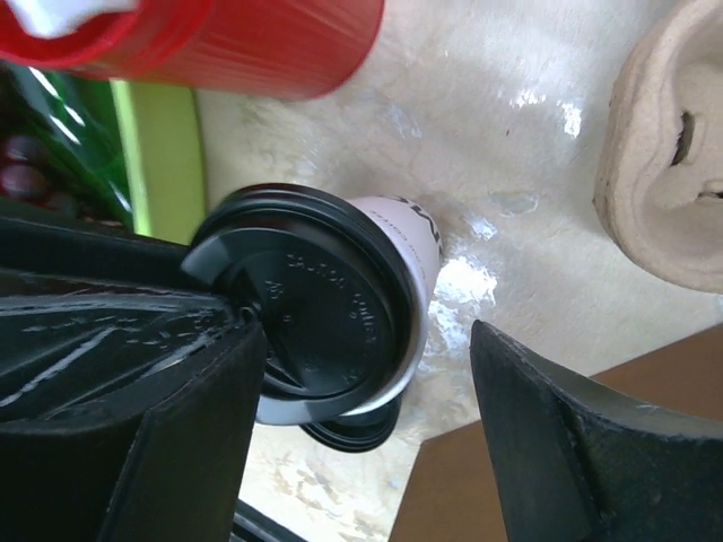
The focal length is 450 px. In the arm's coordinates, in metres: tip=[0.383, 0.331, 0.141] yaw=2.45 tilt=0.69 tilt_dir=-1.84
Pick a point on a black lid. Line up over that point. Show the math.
Black lid: pixel (302, 262)
Where the gripper would land: (366, 331)
Error right in the picture ≈ -0.015 m
Error up in the picture ≈ 0.025 m
Picture right, in the arm's axes = (cos(yaw), sin(yaw)) = (cos(2.45), sin(2.45)) = (-0.770, 0.638)
Picture up, in the arm's axes = (-sin(yaw), cos(yaw)) = (-0.638, -0.770)
Move = error right * picture right + error up * picture up = -0.015 * (-0.770, 0.638) + 0.025 * (-0.638, -0.770) = (-0.004, -0.029) m
Target = tip + move = (0.383, 0.331) + (-0.004, -0.029) = (0.379, 0.302) m
Distance to move = sqrt((-0.004)^2 + (-0.029)^2) = 0.029 m
Lined up already (within 0.02 m)? 0.029 >= 0.02, so no
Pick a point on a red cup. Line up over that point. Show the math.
Red cup: pixel (289, 50)
Where the gripper would land: (366, 331)
Error right in the picture ≈ -0.048 m
Error up in the picture ≈ 0.098 m
Picture right, in the arm's axes = (cos(yaw), sin(yaw)) = (cos(2.45), sin(2.45)) = (-0.770, 0.638)
Picture up, in the arm's axes = (-sin(yaw), cos(yaw)) = (-0.638, -0.770)
Move = error right * picture right + error up * picture up = -0.048 * (-0.770, 0.638) + 0.098 * (-0.638, -0.770) = (-0.026, -0.106) m
Target = tip + move = (0.383, 0.331) + (-0.026, -0.106) = (0.357, 0.225) m
Distance to move = sqrt((-0.026)^2 + (-0.106)^2) = 0.109 m
Lined up already (within 0.02 m)? 0.109 >= 0.02, so no
